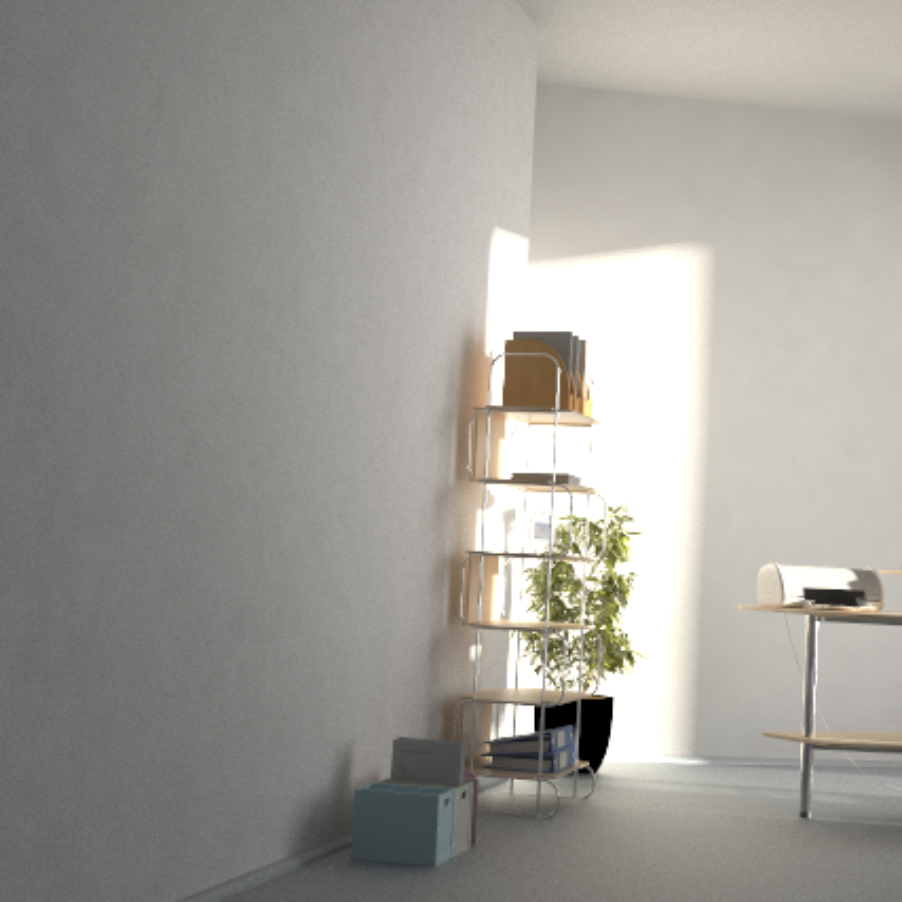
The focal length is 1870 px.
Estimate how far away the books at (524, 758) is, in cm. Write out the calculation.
Opposite edges: (486, 753), (576, 760)
Actual span ~ 31.8 cm
Span in pixels = sqrt((576 - 486)**2 + (760 - 753)**2) = 90 px
Distance from the camera = focal length * actual span / span in pixels = 1870 * 31.8 / 90 = 660.7 cm
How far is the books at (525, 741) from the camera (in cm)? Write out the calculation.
Opposite edges: (487, 745), (576, 739)
Actual span ~ 31.3 cm
Span in pixels = sqrt((576 - 487)**2 + (745 - 739)**2) = 89 px
Distance from the camera = focal length * actual span / span in pixels = 1870 * 31.3 / 89 = 657.7 cm
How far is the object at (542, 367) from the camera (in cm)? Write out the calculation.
Opposite edges: (504, 374), (581, 374)
Actual span ~ 27.6 cm
Span in pixels = 581 - 504 = 77 px
Distance from the camera = focal length * actual span / span in pixels = 1870 * 27.6 / 77 = 670.3 cm
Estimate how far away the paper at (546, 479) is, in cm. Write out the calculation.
Opposite edges: (510, 478), (581, 480)
Actual span ~ 26.0 cm
Span in pixels = sqrt((581 - 510)**2 + (480 - 478)**2) = 71 px
Distance from the camera = focal length * actual span / span in pixels = 1870 * 26.0 / 71 = 684.8 cm
